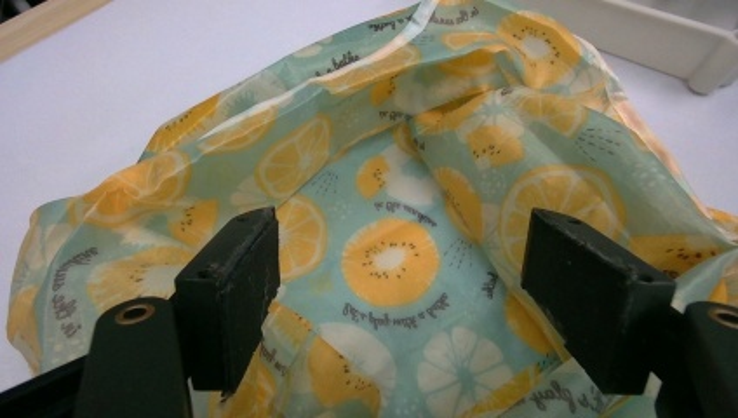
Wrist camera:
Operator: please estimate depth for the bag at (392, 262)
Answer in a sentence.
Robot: The distance from the camera to the bag at (392, 262) is 0.190 meters.
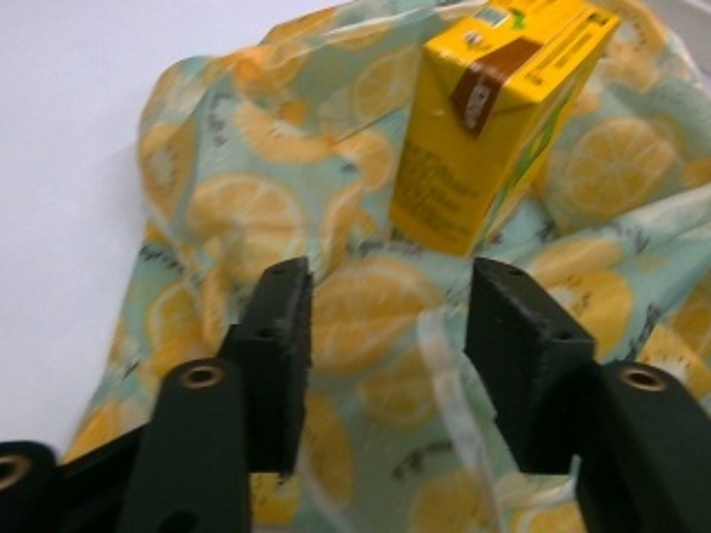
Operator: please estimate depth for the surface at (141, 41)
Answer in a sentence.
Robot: The distance from the camera to the surface at (141, 41) is 0.312 meters.
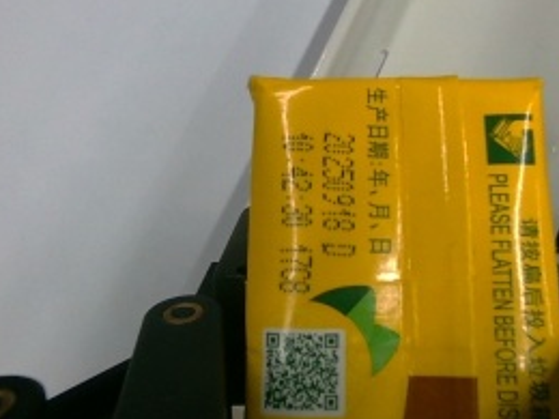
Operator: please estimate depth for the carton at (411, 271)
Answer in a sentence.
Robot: The distance from the camera to the carton at (411, 271) is 0.068 meters.
